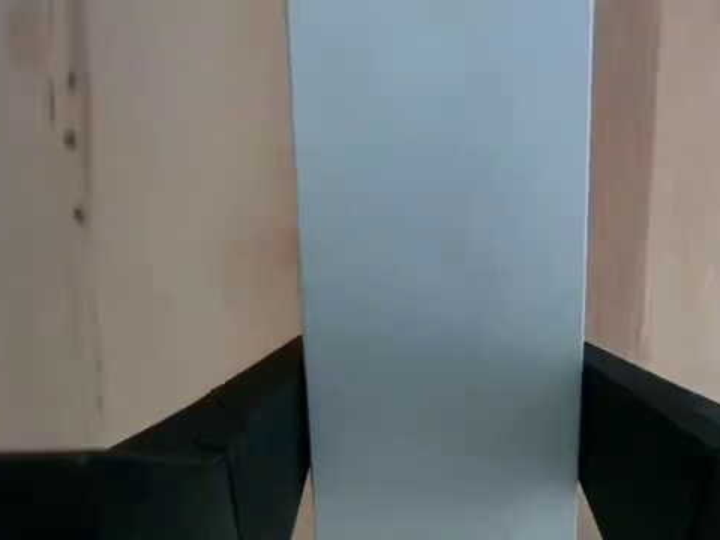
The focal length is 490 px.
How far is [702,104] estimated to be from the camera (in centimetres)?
18.5

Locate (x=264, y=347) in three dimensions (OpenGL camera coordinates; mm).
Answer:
(-37, -30, -195)

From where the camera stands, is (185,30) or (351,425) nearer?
(351,425)

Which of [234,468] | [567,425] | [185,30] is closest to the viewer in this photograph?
[234,468]

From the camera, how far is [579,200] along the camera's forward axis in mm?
78

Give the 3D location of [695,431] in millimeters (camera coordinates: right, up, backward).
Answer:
(44, -21, -60)

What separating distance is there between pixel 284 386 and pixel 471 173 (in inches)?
1.79

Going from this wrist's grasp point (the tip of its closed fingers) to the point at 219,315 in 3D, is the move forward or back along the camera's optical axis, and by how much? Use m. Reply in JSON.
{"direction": "forward", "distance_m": 0.084}

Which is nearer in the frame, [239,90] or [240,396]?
[240,396]

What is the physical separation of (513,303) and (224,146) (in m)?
0.14

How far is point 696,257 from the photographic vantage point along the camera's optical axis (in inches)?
7.64

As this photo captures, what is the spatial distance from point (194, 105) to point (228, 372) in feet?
0.33

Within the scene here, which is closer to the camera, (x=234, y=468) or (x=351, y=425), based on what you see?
(x=234, y=468)

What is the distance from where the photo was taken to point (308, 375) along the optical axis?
0.09 metres

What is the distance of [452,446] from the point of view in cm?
8.4

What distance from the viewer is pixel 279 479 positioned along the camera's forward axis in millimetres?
76

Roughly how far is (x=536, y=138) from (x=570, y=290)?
26mm

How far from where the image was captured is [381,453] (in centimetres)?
8.5

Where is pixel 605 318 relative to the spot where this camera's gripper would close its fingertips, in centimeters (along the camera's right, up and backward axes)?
(8.5, -0.1, -8.9)

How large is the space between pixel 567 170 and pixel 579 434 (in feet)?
0.16

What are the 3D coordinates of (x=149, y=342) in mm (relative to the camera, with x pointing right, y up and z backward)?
(-81, -28, -193)

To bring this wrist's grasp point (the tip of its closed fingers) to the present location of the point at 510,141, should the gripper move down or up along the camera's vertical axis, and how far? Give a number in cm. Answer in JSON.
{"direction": "up", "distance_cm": 4.0}

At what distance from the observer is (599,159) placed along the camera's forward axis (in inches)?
7.38

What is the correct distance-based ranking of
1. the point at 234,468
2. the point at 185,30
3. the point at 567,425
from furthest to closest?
the point at 185,30 → the point at 567,425 → the point at 234,468

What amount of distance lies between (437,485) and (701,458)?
43 mm

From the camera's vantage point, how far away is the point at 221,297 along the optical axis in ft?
0.63

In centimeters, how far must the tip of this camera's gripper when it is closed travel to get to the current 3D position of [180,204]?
12.3
